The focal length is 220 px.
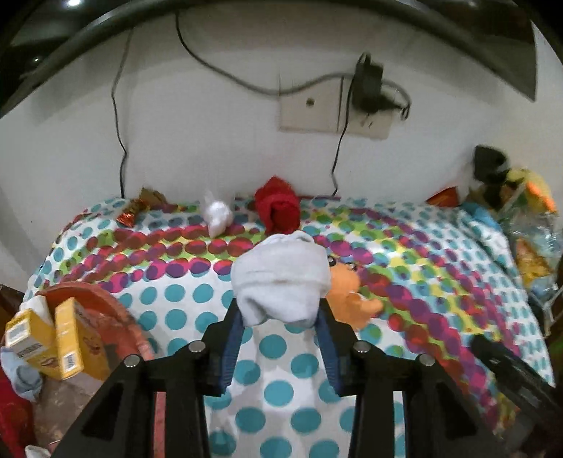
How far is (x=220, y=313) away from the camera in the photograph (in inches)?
8.22

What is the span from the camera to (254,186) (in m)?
0.363

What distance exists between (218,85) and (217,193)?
158mm

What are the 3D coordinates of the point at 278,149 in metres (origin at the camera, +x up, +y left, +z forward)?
(0.121, 0.005, 0.323)

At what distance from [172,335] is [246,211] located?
214 millimetres

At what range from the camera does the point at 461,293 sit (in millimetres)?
220

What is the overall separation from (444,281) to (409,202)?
19.2cm

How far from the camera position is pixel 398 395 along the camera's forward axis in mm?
139

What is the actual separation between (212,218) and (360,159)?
9.61 inches

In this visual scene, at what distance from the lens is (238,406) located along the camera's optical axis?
0.452ft

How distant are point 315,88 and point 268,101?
68 mm

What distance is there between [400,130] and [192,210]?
366 millimetres

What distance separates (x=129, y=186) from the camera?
33.9 cm

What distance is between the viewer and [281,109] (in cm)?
28.1

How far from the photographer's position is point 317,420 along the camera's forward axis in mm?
129

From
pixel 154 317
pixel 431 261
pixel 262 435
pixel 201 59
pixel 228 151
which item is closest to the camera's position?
pixel 262 435

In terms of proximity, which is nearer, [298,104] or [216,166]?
[298,104]

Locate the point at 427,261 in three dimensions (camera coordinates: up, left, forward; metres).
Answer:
(-0.043, -0.208, 0.267)

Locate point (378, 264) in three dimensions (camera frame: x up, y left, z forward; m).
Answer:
(-0.044, -0.124, 0.264)

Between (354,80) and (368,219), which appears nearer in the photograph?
(354,80)

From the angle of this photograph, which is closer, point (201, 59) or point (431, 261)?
point (201, 59)

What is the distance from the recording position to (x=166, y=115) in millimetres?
272

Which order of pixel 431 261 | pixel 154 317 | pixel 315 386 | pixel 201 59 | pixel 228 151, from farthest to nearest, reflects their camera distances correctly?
pixel 228 151
pixel 431 261
pixel 201 59
pixel 154 317
pixel 315 386
